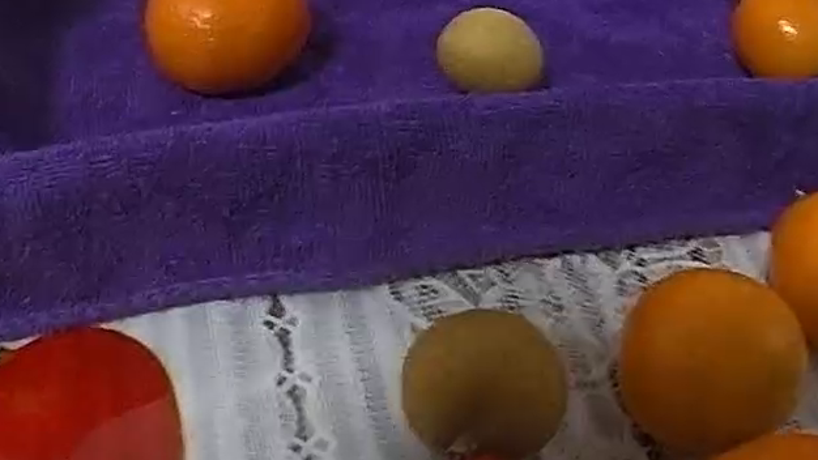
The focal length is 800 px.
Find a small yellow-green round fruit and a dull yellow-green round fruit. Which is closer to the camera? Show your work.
Small yellow-green round fruit: pixel (490, 49), depth ≈ 18.5 cm
Dull yellow-green round fruit: pixel (484, 382), depth ≈ 12.6 cm
Depths: 12.6 < 18.5
Answer: dull yellow-green round fruit
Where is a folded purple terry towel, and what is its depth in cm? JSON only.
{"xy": [327, 179], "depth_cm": 14.1}
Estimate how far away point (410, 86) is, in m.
0.20
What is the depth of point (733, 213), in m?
0.17
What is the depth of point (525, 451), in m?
0.13
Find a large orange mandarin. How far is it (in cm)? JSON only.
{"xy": [225, 18], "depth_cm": 17.4}
